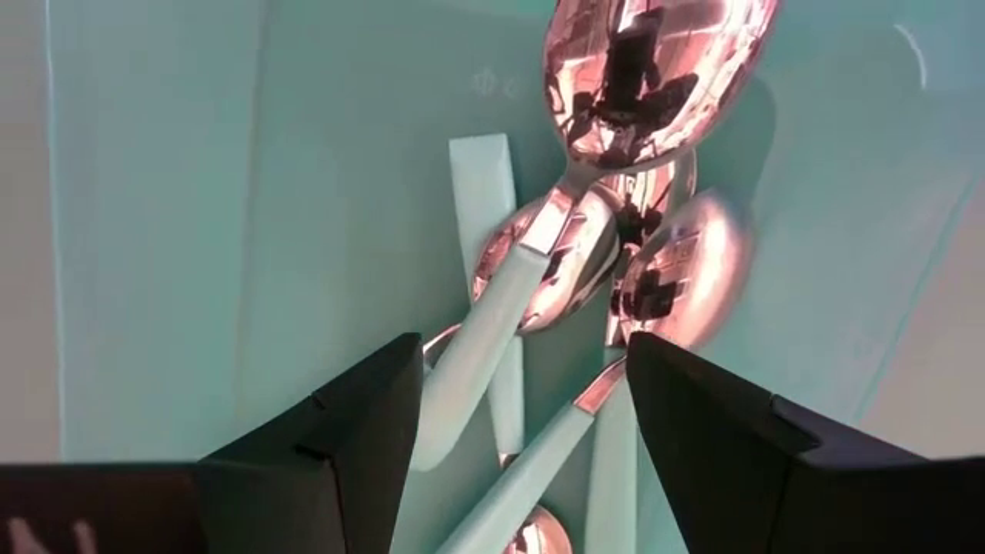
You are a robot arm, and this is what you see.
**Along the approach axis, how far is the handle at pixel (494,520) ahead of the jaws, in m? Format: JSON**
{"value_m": 0.044}

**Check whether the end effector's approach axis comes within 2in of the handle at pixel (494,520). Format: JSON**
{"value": false}

